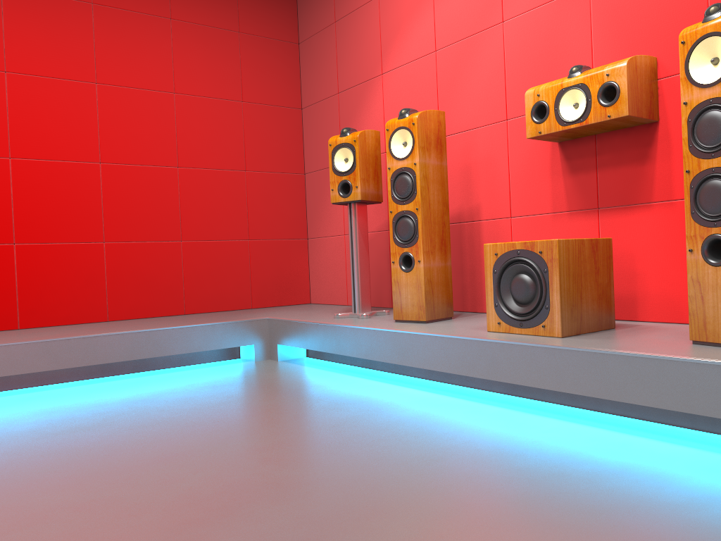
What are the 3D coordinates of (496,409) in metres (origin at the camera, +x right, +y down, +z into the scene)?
(0.50, 0.51, 2.27)

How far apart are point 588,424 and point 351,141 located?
199 cm

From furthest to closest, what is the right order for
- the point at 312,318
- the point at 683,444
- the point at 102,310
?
the point at 102,310 → the point at 312,318 → the point at 683,444

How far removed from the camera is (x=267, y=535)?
130 cm

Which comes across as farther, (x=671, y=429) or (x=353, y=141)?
(x=353, y=141)

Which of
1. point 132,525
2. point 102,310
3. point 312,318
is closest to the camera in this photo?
point 132,525

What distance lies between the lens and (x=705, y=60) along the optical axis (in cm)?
193

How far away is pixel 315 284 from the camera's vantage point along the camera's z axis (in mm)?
4763

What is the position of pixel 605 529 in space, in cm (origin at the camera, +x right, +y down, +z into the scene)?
(49, 52, 126)

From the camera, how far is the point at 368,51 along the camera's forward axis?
410 cm

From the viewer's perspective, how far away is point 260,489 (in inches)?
61.6

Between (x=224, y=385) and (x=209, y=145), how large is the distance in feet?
6.66

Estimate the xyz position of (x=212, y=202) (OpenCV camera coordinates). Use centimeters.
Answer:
(-103, -48, 437)

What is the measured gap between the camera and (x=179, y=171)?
4.23 metres

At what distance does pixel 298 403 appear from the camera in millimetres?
2519

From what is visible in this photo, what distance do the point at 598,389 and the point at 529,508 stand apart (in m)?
0.71

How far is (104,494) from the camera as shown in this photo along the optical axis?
5.19 feet

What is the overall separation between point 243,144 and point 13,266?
1.72 m

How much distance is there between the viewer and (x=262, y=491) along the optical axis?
1.55 metres

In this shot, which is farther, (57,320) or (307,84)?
(307,84)

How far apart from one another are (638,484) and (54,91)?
3.76 meters

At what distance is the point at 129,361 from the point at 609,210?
258 cm

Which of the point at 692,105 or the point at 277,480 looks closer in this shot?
the point at 277,480
